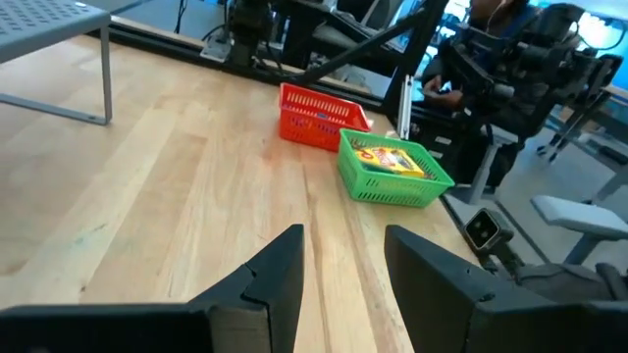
What's the physical length of the green basket at [374, 186]? (Unit: mm)
=> 170mm
Identify whichever of the green basket at [374, 186] and the red basket at [315, 104] lies farther from the camera.
=> The red basket
Measure the straight-line distance from the green basket at [374, 186] to the red basket at [315, 104]. (Unit: mm)
=> 227mm
